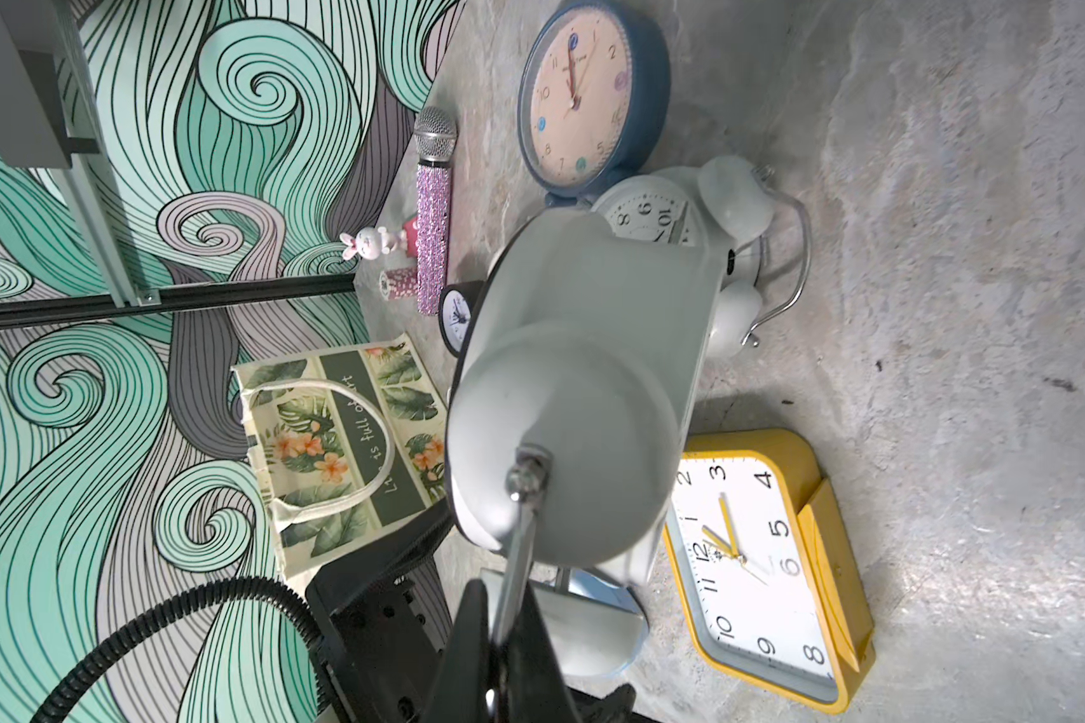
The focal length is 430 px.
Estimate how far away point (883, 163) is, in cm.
22.0
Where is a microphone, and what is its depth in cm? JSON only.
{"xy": [435, 131], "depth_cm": 49.3}
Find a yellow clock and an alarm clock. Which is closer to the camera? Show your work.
Yellow clock: at (756, 536), depth ≈ 28.1 cm
Alarm clock: at (595, 79), depth ≈ 32.1 cm
Comparison: 28.1 < 32.1
Answer: yellow clock
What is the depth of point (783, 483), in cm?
24.8
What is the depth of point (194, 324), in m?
0.815
